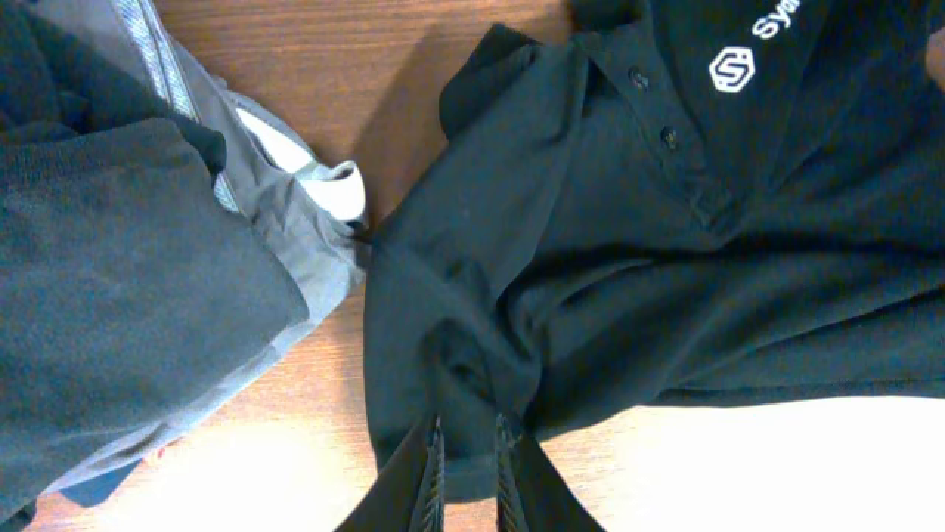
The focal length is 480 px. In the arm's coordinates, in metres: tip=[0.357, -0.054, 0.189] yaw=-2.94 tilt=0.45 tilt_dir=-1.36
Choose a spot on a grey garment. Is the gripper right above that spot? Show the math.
Grey garment: pixel (310, 241)
Going straight down, the gripper lands at: (474, 328)
Offset right in the image ≈ -0.088 m
Offset up in the image ≈ 0.047 m
Image right, in the arm's axes = (cos(yaw), sin(yaw)) = (cos(-2.94), sin(-2.94)) = (-0.980, -0.200)
Image up, in the arm's axes = (-sin(yaw), cos(yaw)) = (0.200, -0.980)
Move = offset right × image right + offset up × image up = -0.088 × (-0.980, -0.200) + 0.047 × (0.200, -0.980) = (0.096, -0.028) m
Goal = tip + move = (0.357, -0.054) + (0.096, -0.028) = (0.453, -0.082) m
Length of the move = √(0.096² + (-0.028)²) = 0.100 m
Lined up (within 0.02 m)? 0.100 ≥ 0.02, so no
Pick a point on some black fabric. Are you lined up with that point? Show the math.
Black fabric: pixel (660, 243)
Going straight down, the gripper lands at: (474, 328)
Offset right in the image ≈ 0.108 m
Offset up in the image ≈ 0.048 m
Image right, in the arm's axes = (cos(yaw), sin(yaw)) = (cos(-2.94), sin(-2.94)) = (-0.980, -0.200)
Image up, in the arm's axes = (-sin(yaw), cos(yaw)) = (0.200, -0.980)
Move = offset right × image right + offset up × image up = 0.108 × (-0.980, -0.200) + 0.048 × (0.200, -0.980) = (-0.096, -0.069) m
Goal = tip + move = (0.357, -0.054) + (-0.096, -0.069) = (0.261, -0.123) m
Length of the move = √((-0.096)² + (-0.069)²) = 0.118 m
Lined up (within 0.02 m)? 0.118 ≥ 0.02, so no
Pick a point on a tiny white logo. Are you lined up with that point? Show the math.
Tiny white logo: pixel (733, 65)
Going straight down, the gripper lands at: (474, 328)
Offset right in the image ≈ 0.141 m
Offset up in the image ≈ 0.144 m
Image right, in the arm's axes = (cos(yaw), sin(yaw)) = (cos(-2.94), sin(-2.94)) = (-0.980, -0.200)
Image up, in the arm's axes = (-sin(yaw), cos(yaw)) = (0.200, -0.980)
Move = offset right × image right + offset up × image up = 0.141 × (-0.980, -0.200) + 0.144 × (0.200, -0.980) = (-0.109, -0.169) m
Goal = tip + move = (0.357, -0.054) + (-0.109, -0.169) = (0.248, -0.223) m
Length of the move = √((-0.109)² + (-0.169)²) = 0.201 m
Lined up (within 0.02 m)? 0.201 ≥ 0.02, so no
